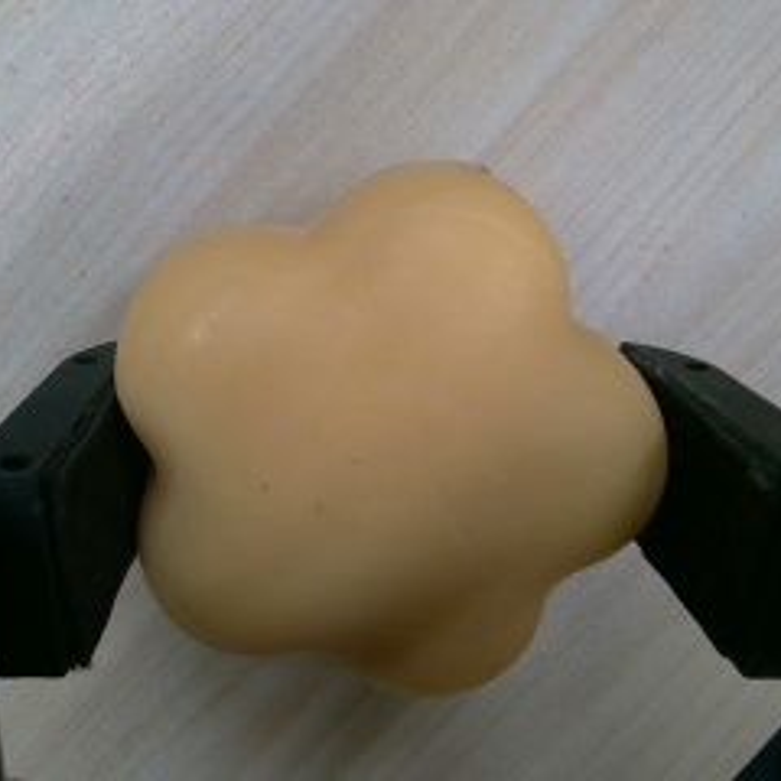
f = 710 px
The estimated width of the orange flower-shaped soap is 59 millimetres.
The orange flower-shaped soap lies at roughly 72 millimetres from the camera.
